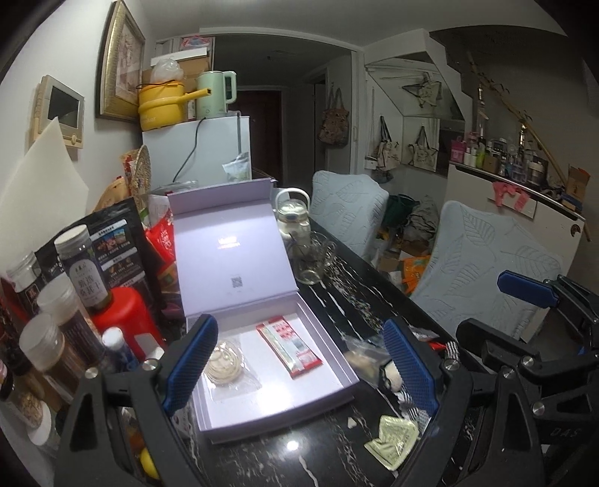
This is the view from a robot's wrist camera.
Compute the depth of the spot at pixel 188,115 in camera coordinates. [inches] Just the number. 36.2
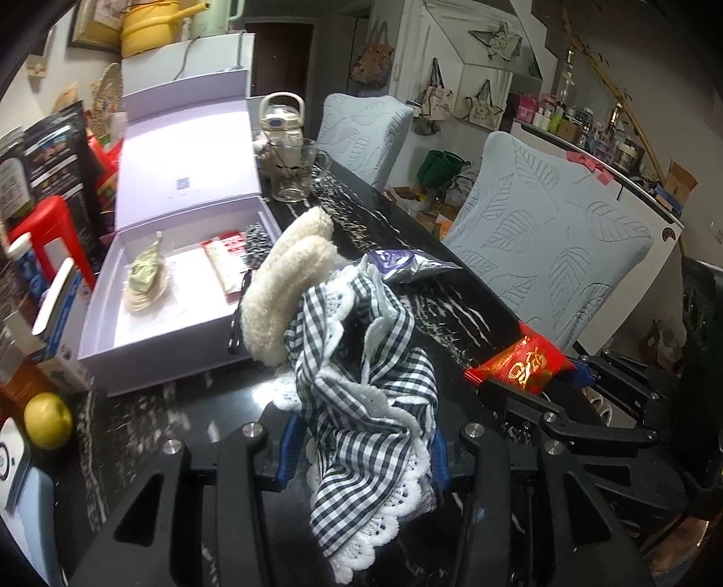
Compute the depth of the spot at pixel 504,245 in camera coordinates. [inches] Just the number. 21.4
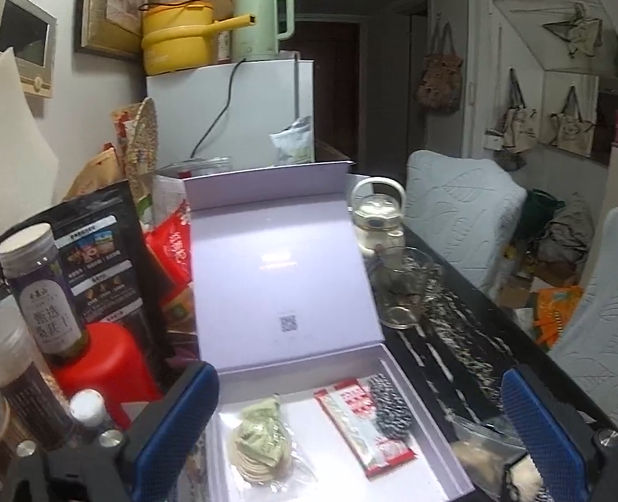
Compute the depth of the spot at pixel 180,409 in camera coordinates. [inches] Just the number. 3.3
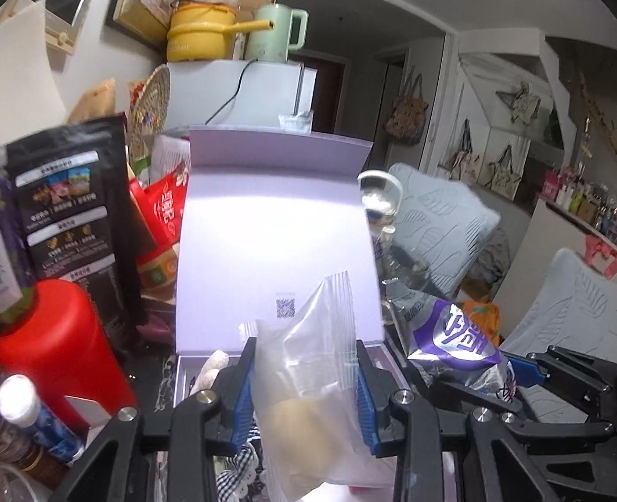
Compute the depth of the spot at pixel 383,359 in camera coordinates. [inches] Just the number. 10.9
